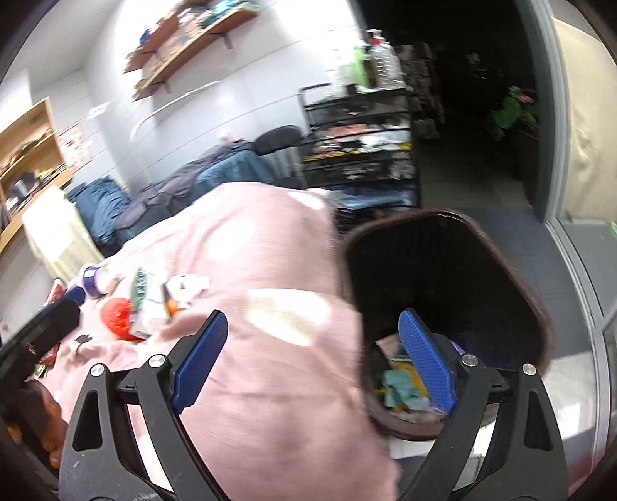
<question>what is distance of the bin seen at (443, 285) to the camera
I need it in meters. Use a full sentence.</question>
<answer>The bin seen at (443, 285) lies at roughly 0.386 m from the camera.</answer>
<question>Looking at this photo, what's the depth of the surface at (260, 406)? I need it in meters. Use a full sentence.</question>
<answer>From where the picture was taken, the surface at (260, 406) is about 0.125 m away.</answer>
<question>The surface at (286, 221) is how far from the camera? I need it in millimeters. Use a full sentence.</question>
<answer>The depth of the surface at (286, 221) is 327 mm.</answer>
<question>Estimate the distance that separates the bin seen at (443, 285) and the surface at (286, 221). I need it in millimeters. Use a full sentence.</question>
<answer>distance from the bin seen at (443, 285) to the surface at (286, 221) is roughly 302 mm</answer>
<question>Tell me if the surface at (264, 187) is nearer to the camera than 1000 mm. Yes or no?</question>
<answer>Yes</answer>
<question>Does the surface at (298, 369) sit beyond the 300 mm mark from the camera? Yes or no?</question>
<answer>No</answer>
